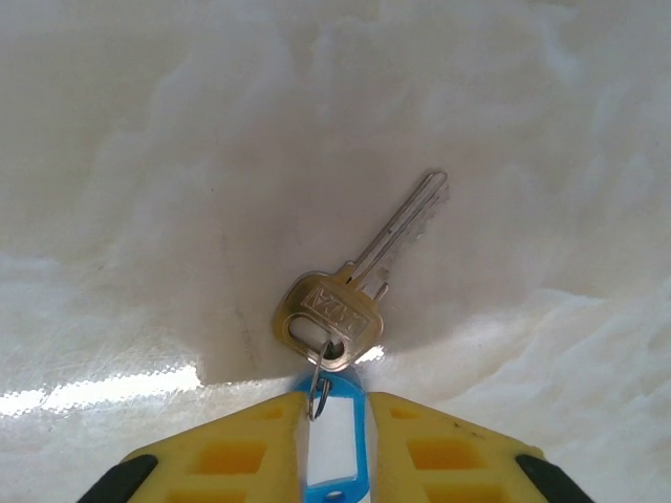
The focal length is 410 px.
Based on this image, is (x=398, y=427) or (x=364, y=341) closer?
(x=398, y=427)

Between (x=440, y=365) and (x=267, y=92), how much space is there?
8.0 cm

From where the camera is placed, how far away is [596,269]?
110mm

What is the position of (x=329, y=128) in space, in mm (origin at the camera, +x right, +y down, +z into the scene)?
(-1, -26, 85)

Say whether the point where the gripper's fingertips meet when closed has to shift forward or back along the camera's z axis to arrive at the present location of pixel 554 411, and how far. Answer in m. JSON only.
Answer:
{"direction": "forward", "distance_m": 0.032}

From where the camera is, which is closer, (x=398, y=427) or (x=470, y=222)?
(x=398, y=427)

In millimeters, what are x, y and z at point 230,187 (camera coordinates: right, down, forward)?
(-22, -14, 85)

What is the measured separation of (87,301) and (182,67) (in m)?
0.053

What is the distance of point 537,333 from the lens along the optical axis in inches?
4.48

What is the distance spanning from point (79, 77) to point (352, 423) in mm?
101

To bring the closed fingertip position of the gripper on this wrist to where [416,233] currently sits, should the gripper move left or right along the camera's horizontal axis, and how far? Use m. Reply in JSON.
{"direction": "right", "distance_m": 0.018}

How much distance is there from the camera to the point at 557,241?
4.13 inches

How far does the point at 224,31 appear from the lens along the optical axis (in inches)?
2.99

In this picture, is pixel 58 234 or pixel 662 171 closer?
pixel 58 234

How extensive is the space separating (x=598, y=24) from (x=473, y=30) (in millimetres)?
29

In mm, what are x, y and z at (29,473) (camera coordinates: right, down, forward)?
(-74, 53, 99)

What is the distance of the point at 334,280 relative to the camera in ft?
0.316

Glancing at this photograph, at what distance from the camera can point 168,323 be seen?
0.093 m

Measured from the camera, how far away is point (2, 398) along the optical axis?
0.300ft

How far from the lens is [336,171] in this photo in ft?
0.290

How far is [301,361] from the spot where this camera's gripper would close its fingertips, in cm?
1.6

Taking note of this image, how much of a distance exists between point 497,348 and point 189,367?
3.17 inches

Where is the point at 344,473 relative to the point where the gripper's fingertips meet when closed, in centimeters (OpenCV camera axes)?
(0.2, 2.7, 2.4)

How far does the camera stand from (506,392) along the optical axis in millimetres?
119

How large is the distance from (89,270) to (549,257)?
10.9 centimetres
